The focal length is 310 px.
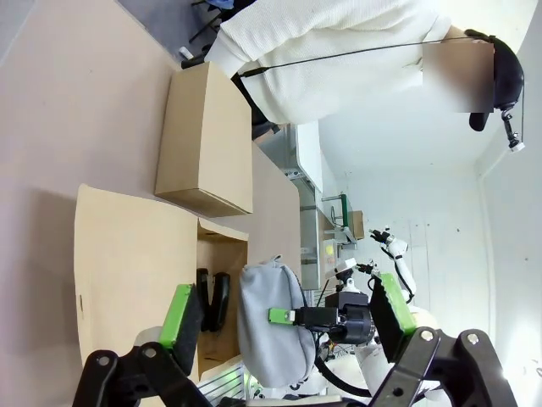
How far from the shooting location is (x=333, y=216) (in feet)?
8.557

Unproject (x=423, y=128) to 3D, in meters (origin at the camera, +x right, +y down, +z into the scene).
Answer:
(1.644, -0.859, 2.973)

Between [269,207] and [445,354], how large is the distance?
0.883 meters

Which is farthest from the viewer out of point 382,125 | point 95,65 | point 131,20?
point 382,125

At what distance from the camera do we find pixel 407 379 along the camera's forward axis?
0.071 m

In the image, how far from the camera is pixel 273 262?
0.487 metres

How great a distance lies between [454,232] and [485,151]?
1.099 metres

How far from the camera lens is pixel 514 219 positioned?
2501 mm

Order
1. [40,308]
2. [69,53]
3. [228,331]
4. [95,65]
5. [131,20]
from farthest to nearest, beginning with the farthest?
1. [228,331]
2. [131,20]
3. [95,65]
4. [69,53]
5. [40,308]

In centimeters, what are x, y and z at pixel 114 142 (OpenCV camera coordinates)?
(-22.3, -9.3, 39.4)

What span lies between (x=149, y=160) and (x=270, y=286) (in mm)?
280

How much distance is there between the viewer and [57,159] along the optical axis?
30.1 cm

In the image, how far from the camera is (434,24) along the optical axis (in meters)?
0.599

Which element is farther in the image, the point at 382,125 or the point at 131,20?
the point at 382,125

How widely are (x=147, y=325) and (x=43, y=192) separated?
19.3cm

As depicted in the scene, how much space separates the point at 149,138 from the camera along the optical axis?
1.535 feet

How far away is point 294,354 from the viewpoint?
0.447 m

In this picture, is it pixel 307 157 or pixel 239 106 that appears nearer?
pixel 239 106

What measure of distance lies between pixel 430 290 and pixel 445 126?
1.845 metres

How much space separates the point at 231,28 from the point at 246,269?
1.675 ft

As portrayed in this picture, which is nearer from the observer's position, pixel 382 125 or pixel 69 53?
pixel 69 53

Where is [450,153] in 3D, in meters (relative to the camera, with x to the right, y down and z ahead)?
(2.186, -0.657, 3.257)

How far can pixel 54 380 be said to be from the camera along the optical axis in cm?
25.0
